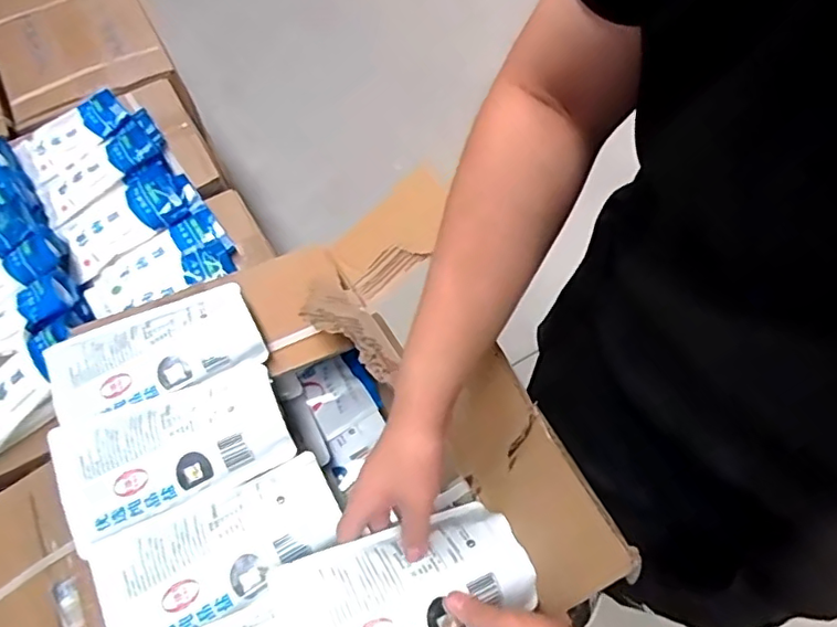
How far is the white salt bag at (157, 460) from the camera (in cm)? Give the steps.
Endpoints: (60, 500), (283, 417)
Real size ~ 21.8 cm
Apparent size = sqrt((283 - 60)**2 + (500 - 417)**2) = 238 px
Focal length ~ 620 px
Distance from the camera = focal length * real size / apparent size = 620 * 21.8 / 238 = 56.8 cm
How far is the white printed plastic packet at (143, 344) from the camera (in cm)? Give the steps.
Endpoints: (50, 387), (254, 319)
Real size ~ 21.4 cm
Apparent size = sqrt((254 - 50)**2 + (387 - 319)**2) = 215 px
Distance from the camera = focal length * real size / apparent size = 620 * 21.4 / 215 = 61.7 cm
